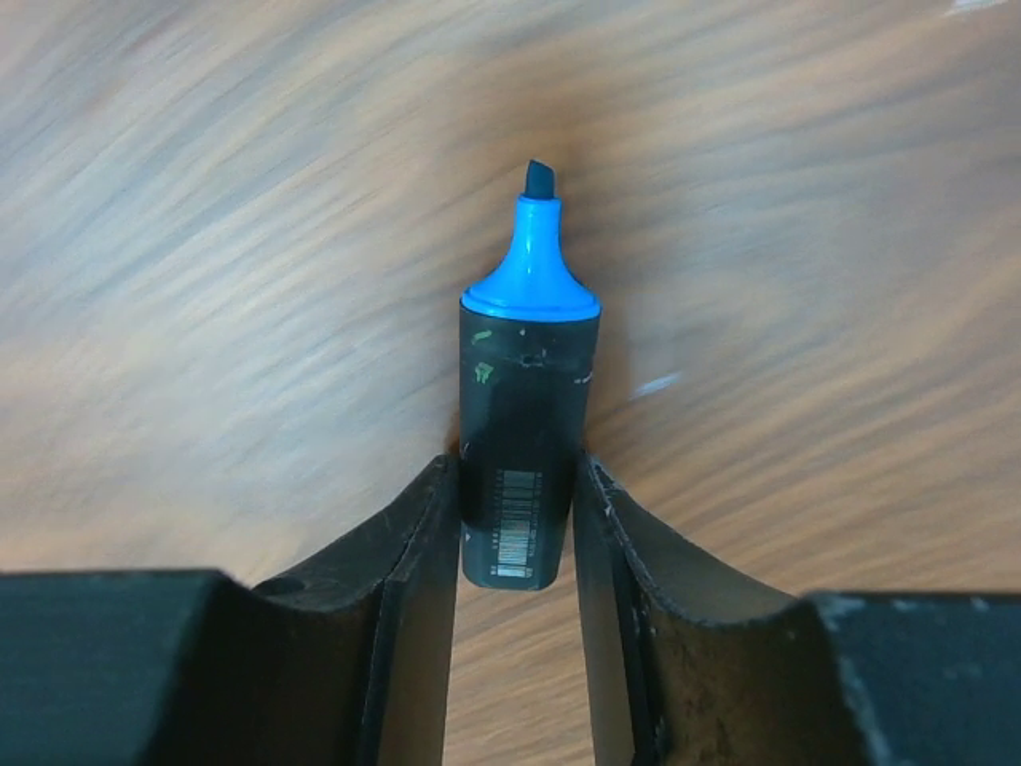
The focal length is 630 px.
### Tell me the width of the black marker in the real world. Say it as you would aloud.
three centimetres

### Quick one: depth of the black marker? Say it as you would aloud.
thirteen centimetres

